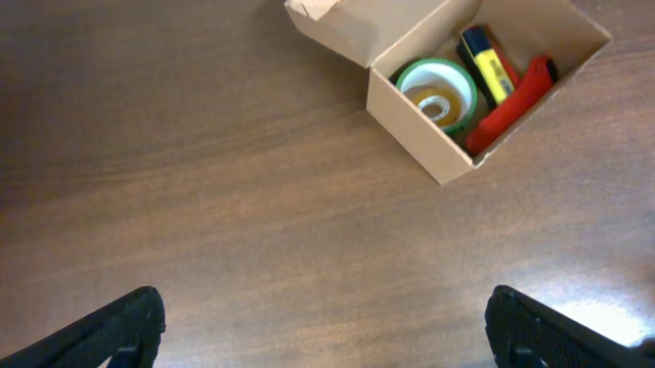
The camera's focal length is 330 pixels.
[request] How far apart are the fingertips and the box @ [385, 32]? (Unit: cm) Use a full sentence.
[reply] The distance from the fingertips to the box @ [385, 32] is 30.3 cm.
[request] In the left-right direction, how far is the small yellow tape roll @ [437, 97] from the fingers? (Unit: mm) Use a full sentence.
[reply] The arm's lateral step to align the jaws with the small yellow tape roll @ [437, 97] is 132 mm right.
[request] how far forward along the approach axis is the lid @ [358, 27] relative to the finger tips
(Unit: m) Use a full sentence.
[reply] Looking down the gripper's axis, the fingertips are behind the lid @ [358, 27] by 0.302 m.
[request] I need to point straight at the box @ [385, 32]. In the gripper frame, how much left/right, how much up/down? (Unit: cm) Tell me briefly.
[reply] You'd move 5.6 cm right and 6.4 cm up.
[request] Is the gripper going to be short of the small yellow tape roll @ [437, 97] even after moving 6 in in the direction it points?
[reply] Yes
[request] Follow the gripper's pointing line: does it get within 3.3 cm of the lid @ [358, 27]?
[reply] No
